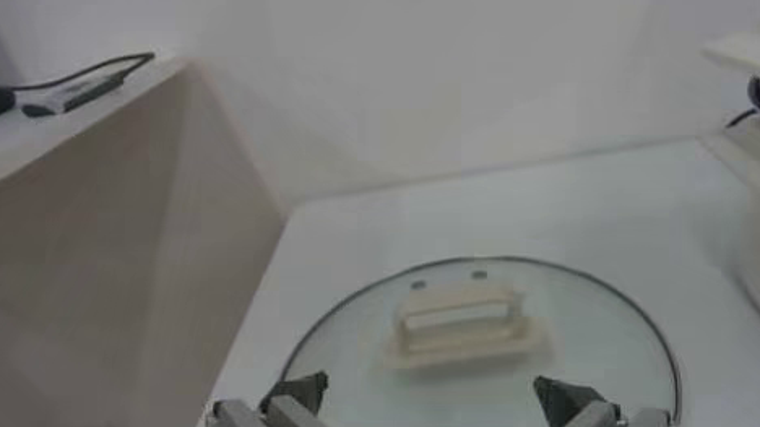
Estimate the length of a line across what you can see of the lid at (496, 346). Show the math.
True size ≈ 28.1 cm
Edges: (297, 346), (666, 346)
Apparent size = 666 − 297 = 369 px
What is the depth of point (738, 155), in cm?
31.6
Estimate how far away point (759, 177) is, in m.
0.29
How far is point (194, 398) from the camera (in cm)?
90.8
